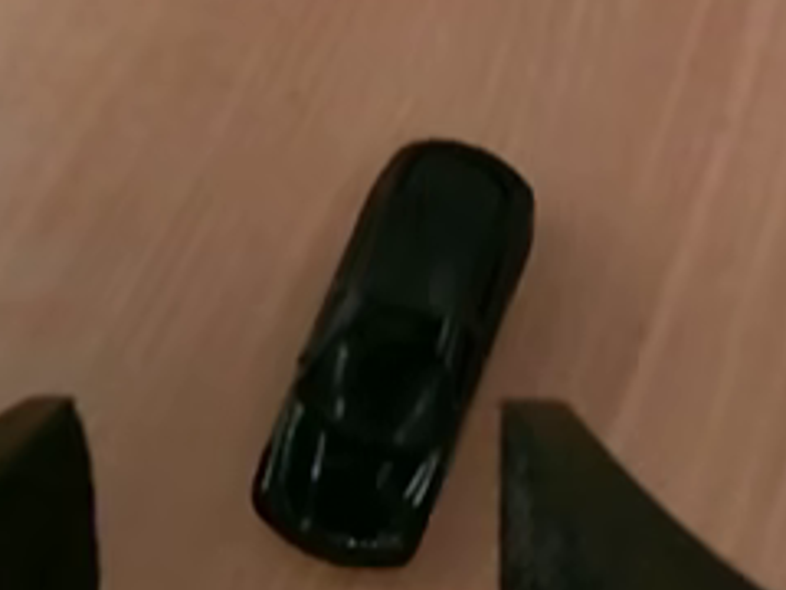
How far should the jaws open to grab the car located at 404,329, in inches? Around 1.0 inches
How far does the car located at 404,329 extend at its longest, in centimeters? Around 6.7 centimeters
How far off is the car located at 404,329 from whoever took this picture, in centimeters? Around 19.4 centimeters
